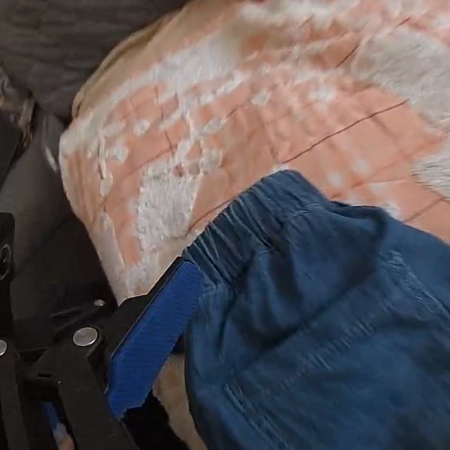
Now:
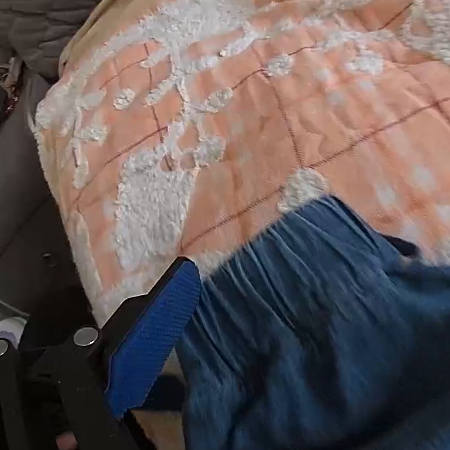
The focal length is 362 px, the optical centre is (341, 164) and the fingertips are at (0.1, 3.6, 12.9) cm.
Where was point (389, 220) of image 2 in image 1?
[338, 195]
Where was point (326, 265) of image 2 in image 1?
[284, 201]
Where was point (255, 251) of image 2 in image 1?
[241, 199]
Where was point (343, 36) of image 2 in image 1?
[307, 74]
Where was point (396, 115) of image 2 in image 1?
[343, 125]
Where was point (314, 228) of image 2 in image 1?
[279, 183]
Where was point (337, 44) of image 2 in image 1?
[303, 81]
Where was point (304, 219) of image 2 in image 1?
[273, 179]
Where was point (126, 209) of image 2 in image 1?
[145, 205]
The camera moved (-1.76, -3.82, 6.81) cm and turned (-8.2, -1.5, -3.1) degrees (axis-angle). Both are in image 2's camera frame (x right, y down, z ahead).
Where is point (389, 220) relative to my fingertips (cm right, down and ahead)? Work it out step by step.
Same point in image 1: (338, 195)
Lens distortion: small
Without the rotation = (338, 195) rotated by (8.2, 1.5, 3.1) degrees = (347, 143)
Parallax in y = 143 − 220 = -77 px
Pixels from centre = 143 − 164 = -21 px
Depth = (focal length × move down − pixels from centre × move ahead) ÷ parallax = (362 × (-3.82) − (-21) × 6.81) ÷ (-77) = (-1382.84 − (-143.01)) ÷ (-77) = -1239.83 ÷ (-77) = 16.1 cm
Right of the camera = (x − centre x) × depth ÷ focal length = (389 − 341) × 16.1 ÷ 362 = 2.1 cm
Down from the camera = (y − centre y) × depth ÷ focal length = (220 − 164) × 16.1 ÷ 362 = 2.5 cm
From the fingertips = (right, down, depth) − fingertips = (2.1, 2.5, 16.1) − (0.1, 3.6, 12.9) = (2.0, -1.1, 3.2) cm
Between the fingers? no
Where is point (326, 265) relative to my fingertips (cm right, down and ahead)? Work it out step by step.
Same point in image 1: (284, 201)
Lens distortion: small
Without the rotation = (284, 201) rotated by (8.2, 1.5, 3.1) degrees = (293, 146)
Parallax in y = 146 − 265 = -119 px
Pixels from centre = 146 − 164 = -18 px
Depth = (focal length × move down − pixels from centre × move ahead) ÷ parallax = (362 × (-3.82) − (-18) × 6.81) ÷ (-119) = (-1382.84 − (-122.58)) ÷ (-119) = -1260.26 ÷ (-119) = 10.6 cm
Right of the camera = (x − centre x) × depth ÷ focal length = (326 − 341) × 10.6 ÷ 362 = -0.4 cm
Down from the camera = (y − centre y) × depth ÷ focal length = (265 − 164) × 10.6 ÷ 362 = 3.0 cm
From the fingertips = (right, down, depth) − fingertips = (-0.4, 3.0, 10.6) − (0.1, 3.6, 12.9) = (-0.5, -0.6, -2.3) cm
Between the fingers? maybe
